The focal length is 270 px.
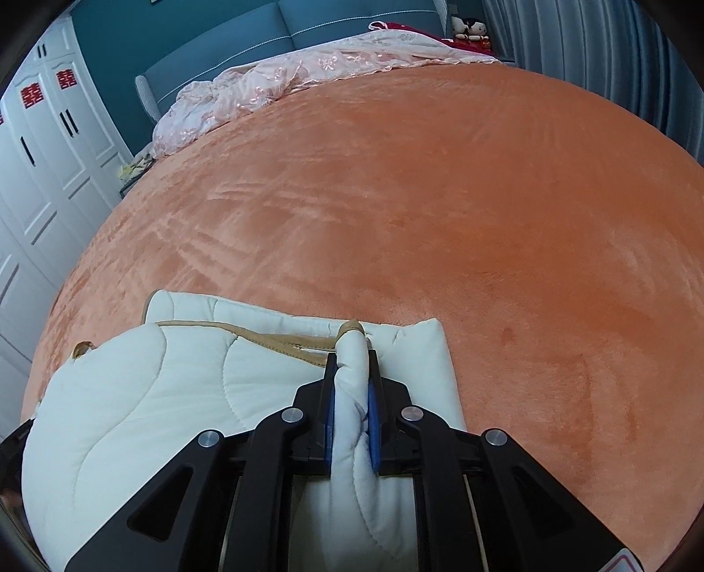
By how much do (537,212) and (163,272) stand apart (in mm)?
349

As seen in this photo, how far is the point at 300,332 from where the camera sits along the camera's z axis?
0.144 m

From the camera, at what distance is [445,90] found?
430mm

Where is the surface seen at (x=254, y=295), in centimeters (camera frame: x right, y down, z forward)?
(-6.7, 0.0, 17.7)

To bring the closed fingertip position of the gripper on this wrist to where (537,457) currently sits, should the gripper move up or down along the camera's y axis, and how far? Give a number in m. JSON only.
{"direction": "down", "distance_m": 0.029}

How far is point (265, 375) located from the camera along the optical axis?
0.419 feet

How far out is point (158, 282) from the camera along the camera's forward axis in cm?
23.4

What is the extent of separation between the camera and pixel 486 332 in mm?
118

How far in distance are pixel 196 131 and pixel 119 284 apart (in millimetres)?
1004

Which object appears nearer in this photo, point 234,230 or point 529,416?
point 529,416

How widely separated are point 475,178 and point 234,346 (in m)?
0.218

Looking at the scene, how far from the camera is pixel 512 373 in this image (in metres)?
0.102

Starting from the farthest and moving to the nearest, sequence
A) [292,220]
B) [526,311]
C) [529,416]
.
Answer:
[292,220] > [526,311] > [529,416]

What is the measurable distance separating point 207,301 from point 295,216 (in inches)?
4.06

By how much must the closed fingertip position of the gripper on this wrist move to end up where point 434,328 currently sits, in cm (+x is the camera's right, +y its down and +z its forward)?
(3.7, -2.1, -0.4)

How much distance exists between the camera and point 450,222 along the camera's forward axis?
17.1cm

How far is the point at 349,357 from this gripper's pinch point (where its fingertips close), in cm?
2.5

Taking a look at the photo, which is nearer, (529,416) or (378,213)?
(529,416)

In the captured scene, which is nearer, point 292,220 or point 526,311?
point 526,311

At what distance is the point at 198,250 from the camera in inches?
9.55

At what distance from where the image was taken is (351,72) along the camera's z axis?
2.770 feet

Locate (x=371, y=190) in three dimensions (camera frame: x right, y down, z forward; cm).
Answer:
(1.5, -8.9, 21.9)

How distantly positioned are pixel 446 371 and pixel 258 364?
92 mm

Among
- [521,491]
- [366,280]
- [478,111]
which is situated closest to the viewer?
[521,491]

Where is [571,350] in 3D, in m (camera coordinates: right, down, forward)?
(0.103, 0.026, 0.097)

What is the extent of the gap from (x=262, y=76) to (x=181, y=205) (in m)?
0.952

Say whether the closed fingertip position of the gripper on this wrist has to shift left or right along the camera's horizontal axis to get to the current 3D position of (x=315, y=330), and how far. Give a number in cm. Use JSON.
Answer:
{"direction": "left", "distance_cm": 2.1}
